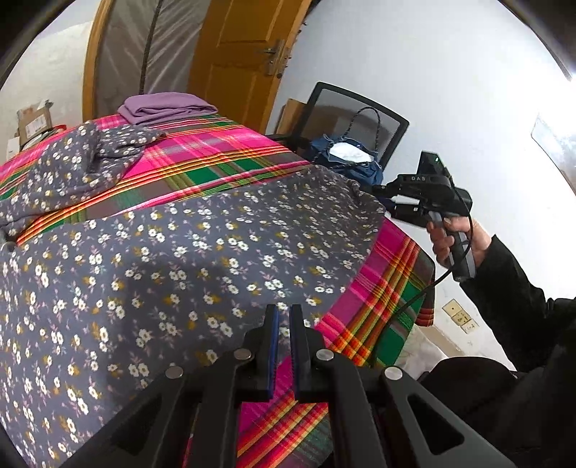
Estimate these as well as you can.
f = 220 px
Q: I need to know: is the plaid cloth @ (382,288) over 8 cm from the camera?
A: yes
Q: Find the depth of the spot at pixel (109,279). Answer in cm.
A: Depth: 12.4 cm.
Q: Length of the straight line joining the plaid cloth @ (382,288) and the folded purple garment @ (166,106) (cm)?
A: They're about 55.0 cm apart.
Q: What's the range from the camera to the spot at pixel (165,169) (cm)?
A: Around 24.3 cm.
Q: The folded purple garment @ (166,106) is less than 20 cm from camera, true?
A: no
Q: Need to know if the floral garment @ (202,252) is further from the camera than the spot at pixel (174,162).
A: no
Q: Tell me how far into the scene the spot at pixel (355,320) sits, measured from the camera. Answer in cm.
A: I'd estimate 17.1 cm.
